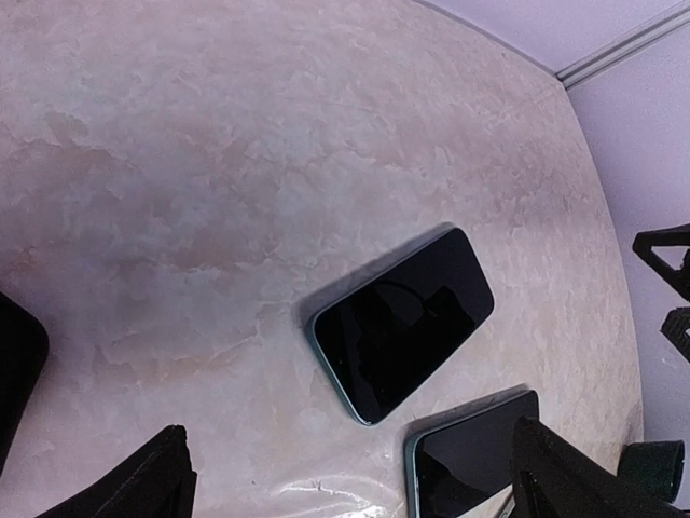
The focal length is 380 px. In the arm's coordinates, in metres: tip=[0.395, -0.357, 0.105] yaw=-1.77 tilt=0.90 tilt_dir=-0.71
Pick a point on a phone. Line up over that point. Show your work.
Phone: pixel (380, 340)
Spot straight below the gripper: (248, 415)
Error right in the picture ~ 0.074 m
Error up in the picture ~ 0.039 m
Picture right, in the arm's axes = (cos(yaw), sin(yaw)) = (cos(-1.77), sin(-1.77)) = (-0.198, -0.980)
Picture up, in the arm's axes = (-sin(yaw), cos(yaw)) = (0.980, -0.198)
Move = error right * picture right + error up * picture up = 0.074 * (-0.198, -0.980) + 0.039 * (0.980, -0.198) = (0.024, -0.080) m
New position = tip + move = (0.395, -0.357) + (0.024, -0.080) = (0.419, -0.437) m
Distance to move = sqrt(0.024**2 + (-0.080)**2) = 0.084 m
Already lined up (within 0.02 m)? 0.084 >= 0.02, so no
